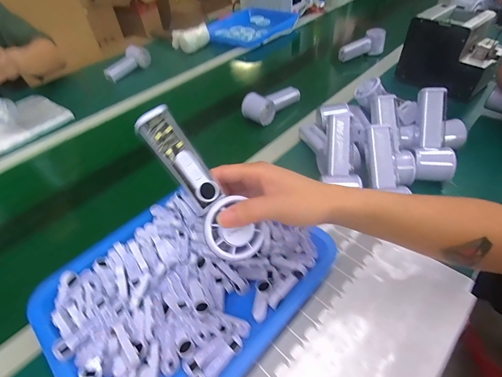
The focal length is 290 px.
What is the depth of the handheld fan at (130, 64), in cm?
91.5
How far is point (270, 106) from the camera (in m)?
0.65
